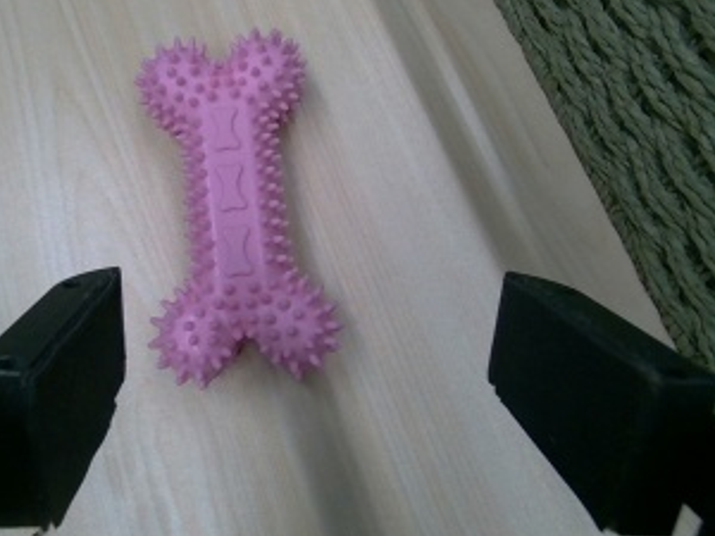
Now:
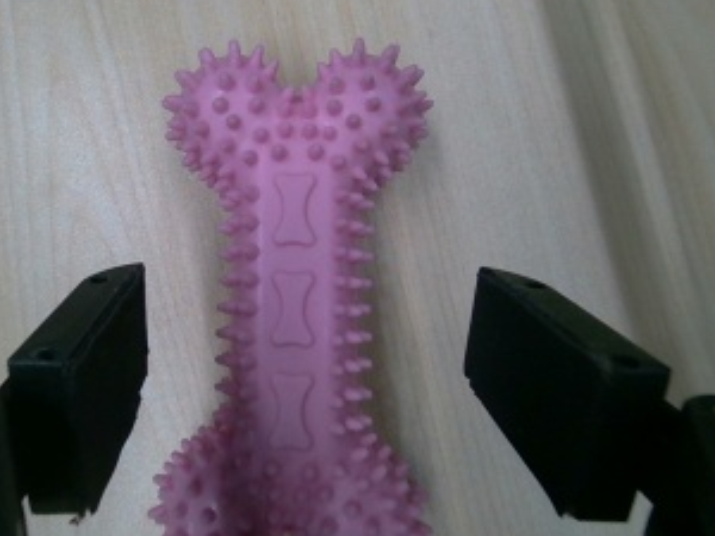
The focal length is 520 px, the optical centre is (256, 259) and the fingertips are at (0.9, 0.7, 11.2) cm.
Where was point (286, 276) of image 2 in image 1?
[223, 168]
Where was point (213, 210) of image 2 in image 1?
[175, 159]
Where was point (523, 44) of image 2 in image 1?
[369, 31]
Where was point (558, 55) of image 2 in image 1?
[393, 36]
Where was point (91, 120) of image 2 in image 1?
[85, 112]
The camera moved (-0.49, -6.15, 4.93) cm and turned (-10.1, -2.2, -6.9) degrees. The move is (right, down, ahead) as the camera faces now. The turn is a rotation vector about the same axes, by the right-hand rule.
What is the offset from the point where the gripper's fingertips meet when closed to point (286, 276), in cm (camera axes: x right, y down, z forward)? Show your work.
Same point in image 1: (223, 168)
Lens distortion: small
Corrected for the turn = (223, 168) rotated by (10.1, 2.2, 6.9) degrees = (259, 68)
Disparity in y = 68 - 276 = -208 px
Pixels from centre = 68 - 259 = -191 px
Depth = (focal length * move down - pixels from centre * move ahead) / disparity = (520 * (-6.15) - (-191) * 4.93) / (-208) = (-3198 - (-941.63)) / (-208) = -2256.37 / (-208) = 10.8 cm
Right of the camera = (x - centre x) * depth / focal length = (286 - 256) * 10.8 / 520 = 0.6 cm
Down from the camera = (y - centre y) * depth / focal length = (276 - 259) * 10.8 / 520 = 0.4 cm
From the fingertips = (right, down, depth) - fingertips = (0.6, 0.4, 10.8) - (0.9, 0.7, 11.2) = (-0.3, -0.3, -0.4) cm
If I closed now, would that point be between the fingertips? yes
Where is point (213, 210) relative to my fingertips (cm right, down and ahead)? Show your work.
Same point in image 1: (175, 159)
Lens distortion: small
Corrected for the turn = (175, 159) rotated by (10.1, 2.2, 6.9) degrees = (210, 52)
Disparity in y = 52 - 210 = -158 px
Pixels from centre = 52 - 259 = -207 px
Depth = (focal length * move down - pixels from centre * move ahead) / disparity = (520 * (-6.15) - (-207) * 4.93) / (-158) = (-3198 - (-1020.51)) / (-158) = -2177.49 / (-158) = 13.8 cm
Right of the camera = (x - centre x) * depth / focal length = (213 - 256) * 13.8 / 520 = -1.1 cm
Down from the camera = (y - centre y) * depth / focal length = (210 - 259) * 13.8 / 520 = -1.3 cm
From the fingertips = (right, down, depth) - fingertips = (-1.1, -1.3, 13.8) - (0.9, 0.7, 11.2) = (-2.0, -2.0, 2.6) cm
If I closed now, would that point be between the fingertips? no
